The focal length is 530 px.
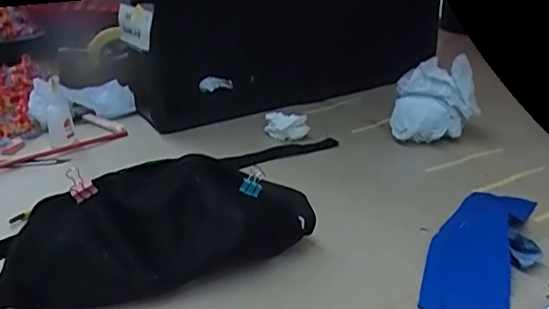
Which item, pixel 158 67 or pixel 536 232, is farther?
pixel 158 67

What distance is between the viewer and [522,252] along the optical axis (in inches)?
19.30

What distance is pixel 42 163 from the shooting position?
734 millimetres

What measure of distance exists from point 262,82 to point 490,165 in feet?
1.545

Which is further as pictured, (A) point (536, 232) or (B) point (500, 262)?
(A) point (536, 232)

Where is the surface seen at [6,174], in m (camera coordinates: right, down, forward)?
(-0.354, 0.026, 0.704)

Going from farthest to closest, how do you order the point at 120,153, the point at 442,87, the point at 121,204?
the point at 120,153, the point at 442,87, the point at 121,204

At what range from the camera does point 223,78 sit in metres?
0.971

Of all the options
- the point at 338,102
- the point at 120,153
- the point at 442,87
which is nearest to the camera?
the point at 442,87

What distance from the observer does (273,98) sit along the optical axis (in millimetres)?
1063

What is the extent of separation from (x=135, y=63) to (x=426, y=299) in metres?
0.554

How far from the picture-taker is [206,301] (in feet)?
1.501

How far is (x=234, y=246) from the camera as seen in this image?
1.593 feet

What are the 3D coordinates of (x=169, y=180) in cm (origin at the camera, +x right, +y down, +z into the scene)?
(-9.2, 2.3, 46.8)

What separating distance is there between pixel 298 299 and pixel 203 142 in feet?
1.552

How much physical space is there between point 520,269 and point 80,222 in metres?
0.388

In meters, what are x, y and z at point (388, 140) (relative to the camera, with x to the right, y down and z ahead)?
(0.166, -0.021, 0.778)

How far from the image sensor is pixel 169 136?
0.834 meters

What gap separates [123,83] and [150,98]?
0.050 metres

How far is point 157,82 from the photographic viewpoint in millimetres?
872

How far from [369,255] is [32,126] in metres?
0.573

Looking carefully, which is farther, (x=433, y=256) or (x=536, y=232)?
(x=536, y=232)

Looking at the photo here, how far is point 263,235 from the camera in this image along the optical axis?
1.636 ft
